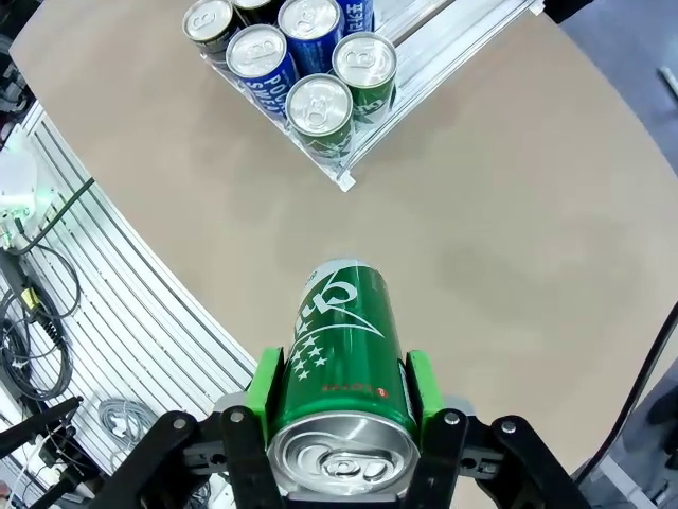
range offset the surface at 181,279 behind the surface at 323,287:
0.269m
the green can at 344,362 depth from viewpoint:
0.118m
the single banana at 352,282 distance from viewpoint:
Not in the image
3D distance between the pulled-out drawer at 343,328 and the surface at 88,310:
Not in this picture
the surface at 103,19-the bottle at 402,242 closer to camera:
No bottle visible
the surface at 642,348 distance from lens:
0.410m
